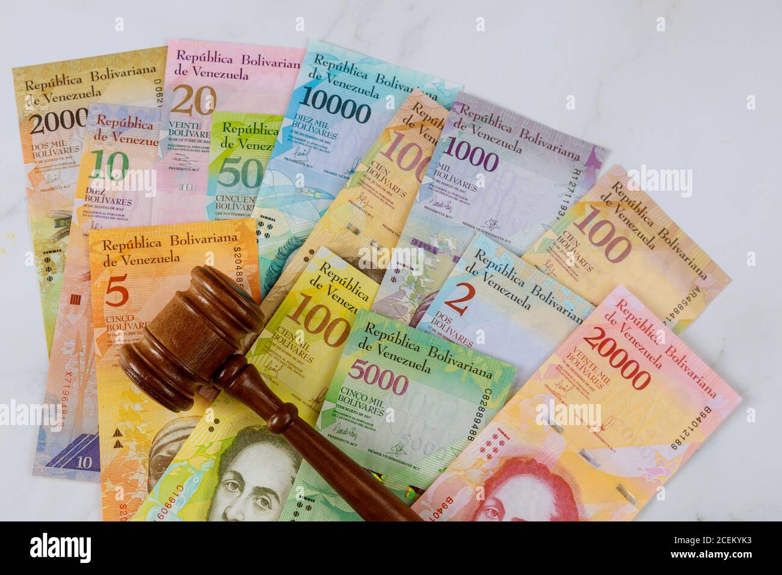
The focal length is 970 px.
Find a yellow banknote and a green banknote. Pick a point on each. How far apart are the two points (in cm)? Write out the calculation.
Yellow banknote: pixel (589, 426), depth ≈ 40.3 cm
Green banknote: pixel (399, 411), depth ≈ 40.3 cm
Offset across the image ≈ 7.9 cm
Depth offset = 40.3 - 40.3 = 0.0 cm
Distance = sqrt(offset across the image^2 + depth offset^2) = sqrt(7.9^2 + 0.0^2) = 7.9 cm
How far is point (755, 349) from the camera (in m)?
0.412
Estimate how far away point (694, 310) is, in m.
0.407
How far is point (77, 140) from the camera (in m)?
0.415
